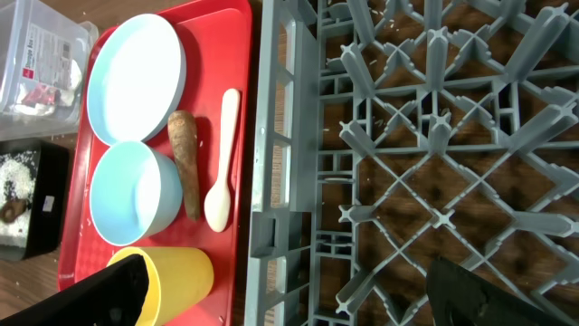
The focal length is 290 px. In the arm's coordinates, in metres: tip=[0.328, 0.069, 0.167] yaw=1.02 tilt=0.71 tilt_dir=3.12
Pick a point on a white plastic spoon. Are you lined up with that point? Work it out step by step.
White plastic spoon: at (218, 199)
Spot straight below the gripper: (368, 235)
Gap right in the image ≈ -0.155 m
Gap up in the image ≈ 0.031 m
Image right, in the arm's axes = (cos(yaw), sin(yaw)) = (cos(1.02), sin(1.02)) = (0.523, 0.852)
Image up, in the arm's axes = (-sin(yaw), cos(yaw)) = (-0.852, 0.523)
Move = gap right × image right + gap up × image up = -0.155 × (0.523, 0.852) + 0.031 × (-0.852, 0.523) = (-0.107, -0.116) m
Goal = tip + move = (0.328, 0.069) + (-0.107, -0.116) = (0.221, -0.047) m
Length of the move = √((-0.107)² + (-0.116)²) = 0.158 m
Lined up (within 0.02 m)? 0.158 ≥ 0.02, so no
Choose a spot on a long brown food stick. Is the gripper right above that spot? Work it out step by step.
Long brown food stick: at (182, 120)
Spot straight below the gripper: (368, 235)
Gap right in the image ≈ -0.195 m
Gap up in the image ≈ 0.119 m
Image right, in the arm's axes = (cos(yaw), sin(yaw)) = (cos(1.02), sin(1.02)) = (0.523, 0.852)
Image up, in the arm's axes = (-sin(yaw), cos(yaw)) = (-0.852, 0.523)
Move = gap right × image right + gap up × image up = -0.195 × (0.523, 0.852) + 0.119 × (-0.852, 0.523) = (-0.203, -0.104) m
Goal = tip + move = (0.328, 0.069) + (-0.203, -0.104) = (0.125, -0.035) m
Length of the move = √((-0.203)² + (-0.104)²) = 0.228 m
Lined up (within 0.02 m)? 0.228 ≥ 0.02, so no
